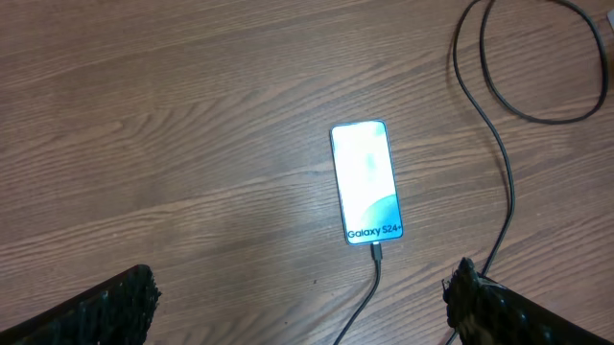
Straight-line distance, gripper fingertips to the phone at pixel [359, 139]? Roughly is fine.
13 in
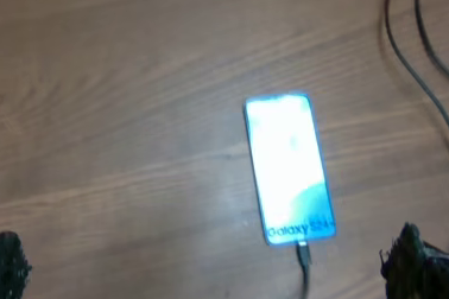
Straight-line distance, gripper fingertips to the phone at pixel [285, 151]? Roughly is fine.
13 in
